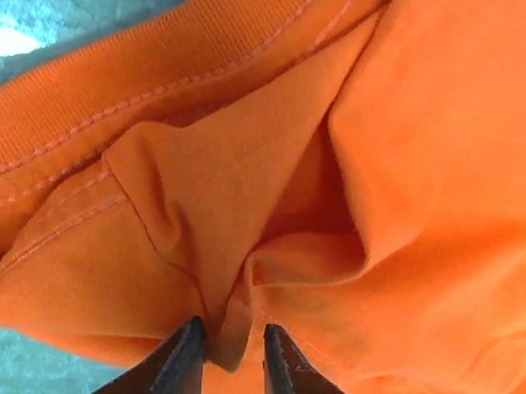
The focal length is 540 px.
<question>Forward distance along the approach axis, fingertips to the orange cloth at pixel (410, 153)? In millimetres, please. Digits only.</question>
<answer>41</answer>
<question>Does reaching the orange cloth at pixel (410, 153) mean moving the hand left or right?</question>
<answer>right</answer>
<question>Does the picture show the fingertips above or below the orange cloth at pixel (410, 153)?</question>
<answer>below</answer>
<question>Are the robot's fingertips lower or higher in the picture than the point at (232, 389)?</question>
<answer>higher</answer>
